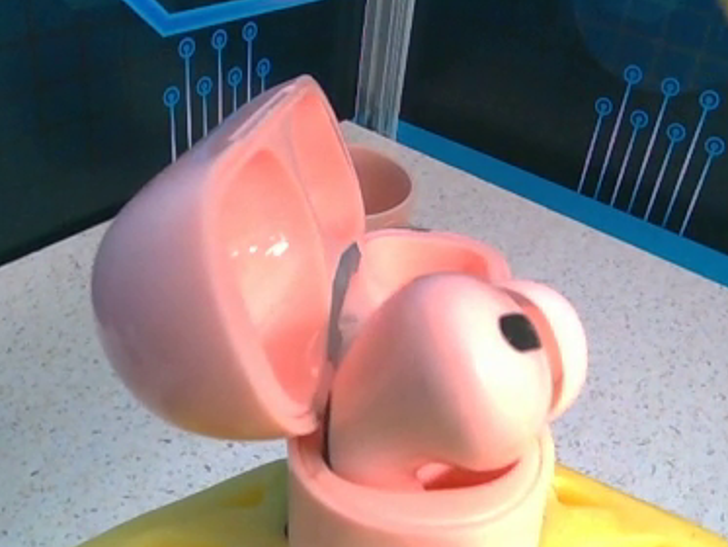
The image puts the spot at pixel <239, 165> at a depth of 6.1 centimeters.
From the spot at pixel <539, 20> to the spot at pixel <30, 165> it is 47.7 centimeters.
The z-distance from the camera to the spot at pixel <53, 481> is 42.8 centimeters.
The Euclidean distance from the spot at pixel <90, 514> to the spot at pixel <631, 430> measures 33.1 centimeters.
Behind the spot at pixel <570, 508>, at a greater camera distance, sits the spot at pixel <30, 165>, by 49.4 centimeters.
